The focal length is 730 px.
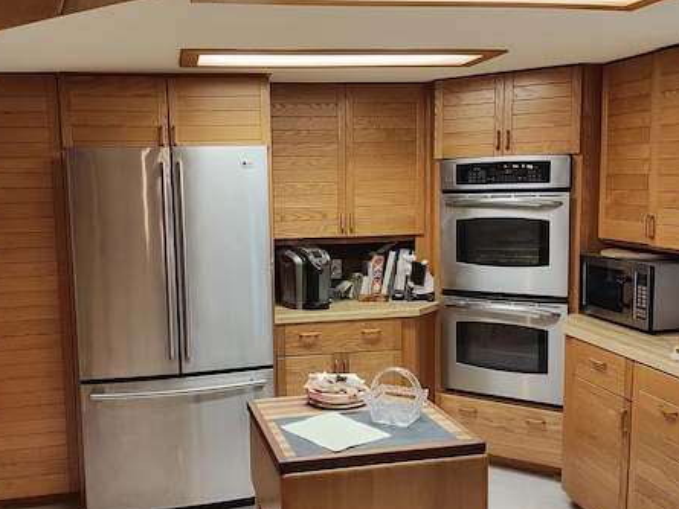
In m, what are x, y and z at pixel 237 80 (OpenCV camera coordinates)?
(-0.51, -0.87, 3.60)

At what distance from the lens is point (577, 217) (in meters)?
3.78

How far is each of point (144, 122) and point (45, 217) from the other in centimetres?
67

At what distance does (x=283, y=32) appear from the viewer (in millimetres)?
2650

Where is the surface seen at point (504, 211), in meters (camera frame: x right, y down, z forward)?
(0.87, -0.23, 3.93)

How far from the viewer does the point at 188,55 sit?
304 centimetres

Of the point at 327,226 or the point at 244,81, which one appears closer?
the point at 244,81

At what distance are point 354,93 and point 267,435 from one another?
8.37 feet

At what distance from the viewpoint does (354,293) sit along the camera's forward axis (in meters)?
4.42

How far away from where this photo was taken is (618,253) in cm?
361

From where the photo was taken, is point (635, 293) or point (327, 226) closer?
point (635, 293)

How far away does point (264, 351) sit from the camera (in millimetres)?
3630

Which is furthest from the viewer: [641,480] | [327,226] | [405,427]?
[327,226]

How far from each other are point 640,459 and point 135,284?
7.69 ft

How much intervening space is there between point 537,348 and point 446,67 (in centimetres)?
153

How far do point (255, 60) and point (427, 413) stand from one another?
184 cm

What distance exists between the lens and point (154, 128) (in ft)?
11.5

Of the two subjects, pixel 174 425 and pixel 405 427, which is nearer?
pixel 405 427

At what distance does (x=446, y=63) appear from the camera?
3.55 meters

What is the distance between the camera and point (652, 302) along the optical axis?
129 inches

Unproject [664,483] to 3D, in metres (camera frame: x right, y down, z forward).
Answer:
(1.27, 0.90, 2.93)

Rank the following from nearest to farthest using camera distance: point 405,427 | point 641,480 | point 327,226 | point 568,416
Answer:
point 405,427 < point 641,480 < point 568,416 < point 327,226

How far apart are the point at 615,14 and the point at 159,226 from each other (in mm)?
2099
